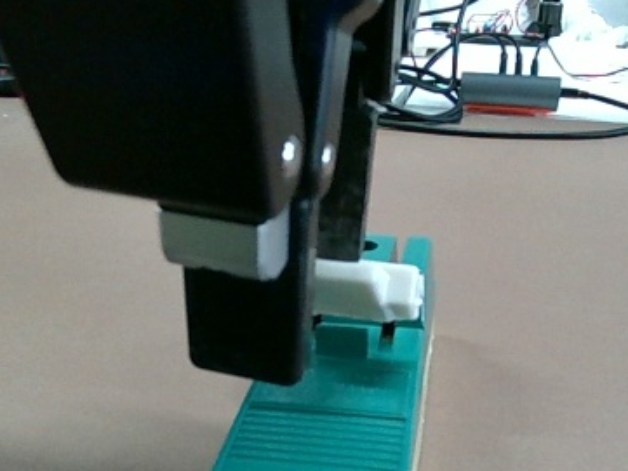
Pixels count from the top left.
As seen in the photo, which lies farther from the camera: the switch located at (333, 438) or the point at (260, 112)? The switch located at (333, 438)
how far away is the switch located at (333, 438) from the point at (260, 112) 0.090 m
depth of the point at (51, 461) 0.191 m
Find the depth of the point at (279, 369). 0.133 m
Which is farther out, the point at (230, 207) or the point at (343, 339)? The point at (343, 339)
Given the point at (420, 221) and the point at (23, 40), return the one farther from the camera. The point at (420, 221)
